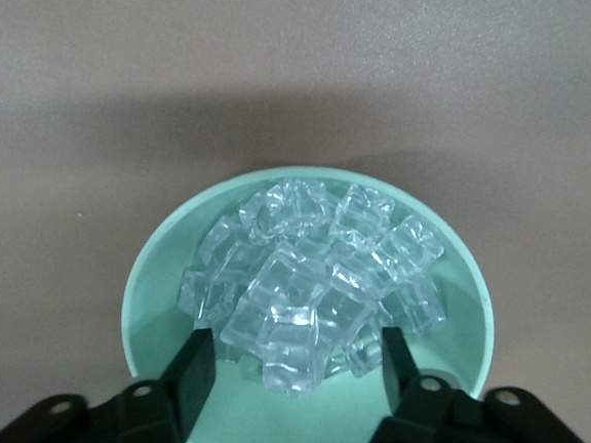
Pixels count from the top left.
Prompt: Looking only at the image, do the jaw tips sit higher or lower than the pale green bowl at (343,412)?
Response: In the image, the jaw tips appear higher than the pale green bowl at (343,412).

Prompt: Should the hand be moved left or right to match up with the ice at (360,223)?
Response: Hmm, right.

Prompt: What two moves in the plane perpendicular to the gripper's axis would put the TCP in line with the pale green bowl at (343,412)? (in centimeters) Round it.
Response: Move the gripper 2 centimetres to the right and 4 centimetres down.

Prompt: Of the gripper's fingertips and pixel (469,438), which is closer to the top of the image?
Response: The gripper's fingertips are nearer the top of the image than pixel (469,438).

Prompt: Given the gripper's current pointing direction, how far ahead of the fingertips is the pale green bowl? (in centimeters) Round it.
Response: Around 1 centimetre forward.

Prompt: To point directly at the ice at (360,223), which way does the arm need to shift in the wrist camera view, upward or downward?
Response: Up, in its own frame.

